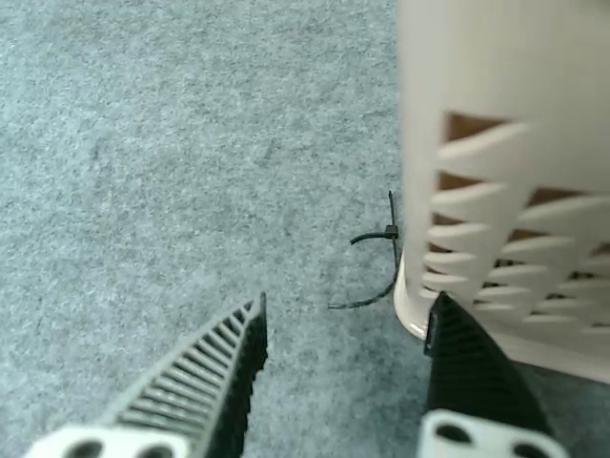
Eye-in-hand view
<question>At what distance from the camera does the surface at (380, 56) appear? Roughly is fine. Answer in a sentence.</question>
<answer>Measured from the camera, the surface at (380, 56) is 10 inches away.</answer>
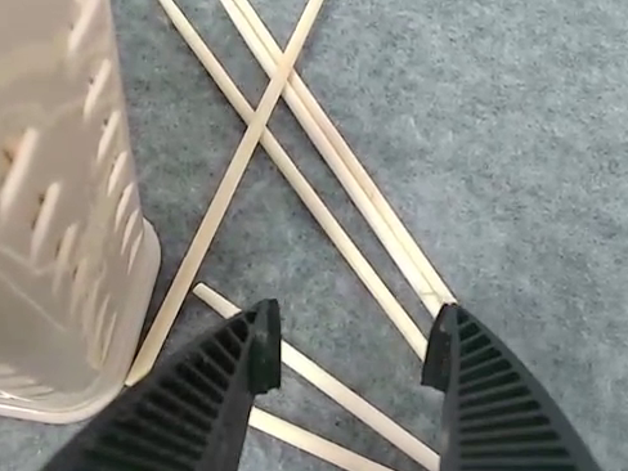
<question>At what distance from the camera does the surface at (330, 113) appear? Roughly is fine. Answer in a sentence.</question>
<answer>Measured from the camera, the surface at (330, 113) is 10 inches away.</answer>
